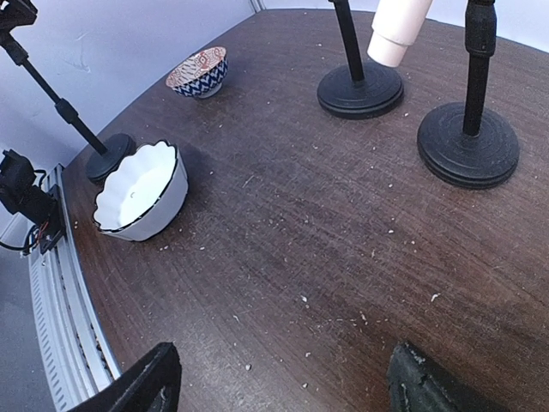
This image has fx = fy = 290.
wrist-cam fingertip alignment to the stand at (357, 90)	Right by 90 mm and up by 82 mm.
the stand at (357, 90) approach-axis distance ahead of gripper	284 mm.
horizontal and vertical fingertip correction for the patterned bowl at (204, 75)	Left by 118 mm and up by 104 mm.
